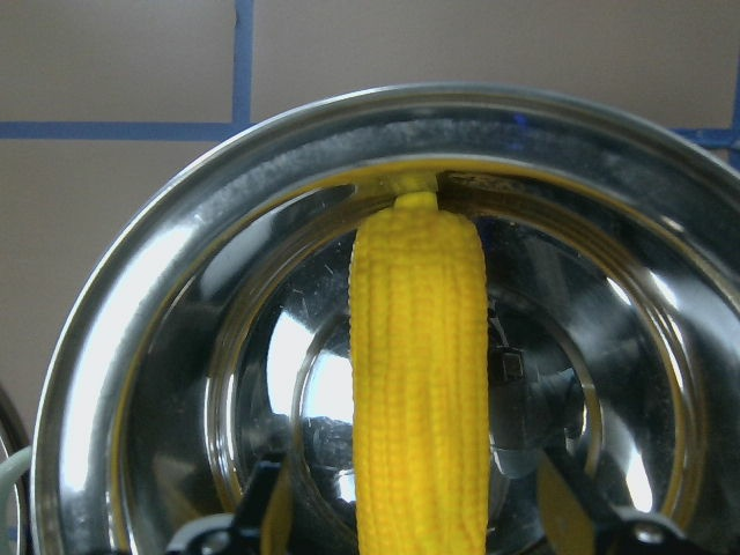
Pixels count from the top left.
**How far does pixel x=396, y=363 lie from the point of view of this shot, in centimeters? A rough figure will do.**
19 centimeters

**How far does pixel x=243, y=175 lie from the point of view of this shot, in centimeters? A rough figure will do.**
15 centimeters

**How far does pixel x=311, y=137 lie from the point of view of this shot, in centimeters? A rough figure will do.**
15 centimeters

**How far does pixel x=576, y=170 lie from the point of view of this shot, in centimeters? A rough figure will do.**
14 centimeters

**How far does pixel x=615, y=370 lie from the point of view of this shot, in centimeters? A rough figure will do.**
22 centimeters

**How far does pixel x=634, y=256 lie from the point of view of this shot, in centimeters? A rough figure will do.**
19 centimeters

